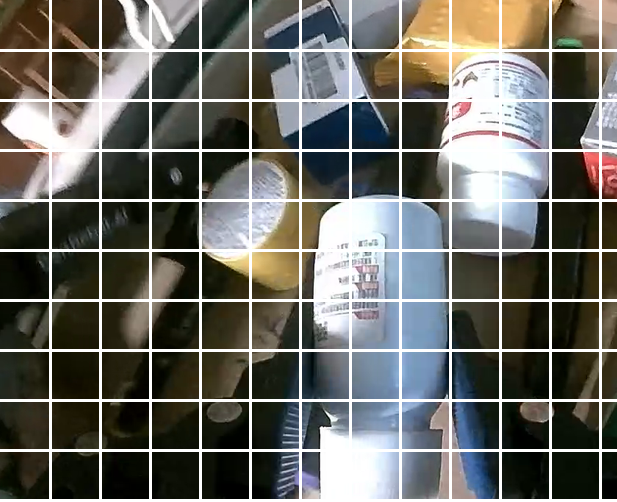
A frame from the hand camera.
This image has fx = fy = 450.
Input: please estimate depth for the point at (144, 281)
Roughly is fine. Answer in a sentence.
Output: I'd estimate 212 mm.
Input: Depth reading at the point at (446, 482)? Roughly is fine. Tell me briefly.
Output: Estimated at 114 mm.
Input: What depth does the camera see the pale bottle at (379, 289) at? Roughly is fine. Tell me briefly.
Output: Somewhere near 104 mm.
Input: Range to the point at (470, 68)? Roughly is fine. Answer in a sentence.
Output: I'd estimate 129 mm.
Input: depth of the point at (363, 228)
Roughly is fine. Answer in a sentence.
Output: That's 110 mm.
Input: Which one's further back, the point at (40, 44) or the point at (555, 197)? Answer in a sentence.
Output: The point at (40, 44) is further.
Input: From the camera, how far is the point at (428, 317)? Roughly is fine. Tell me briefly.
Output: Around 103 mm.
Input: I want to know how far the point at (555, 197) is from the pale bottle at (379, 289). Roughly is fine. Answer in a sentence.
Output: My estimate is 64 mm.
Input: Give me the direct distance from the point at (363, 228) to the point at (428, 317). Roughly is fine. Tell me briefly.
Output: Close to 27 mm.
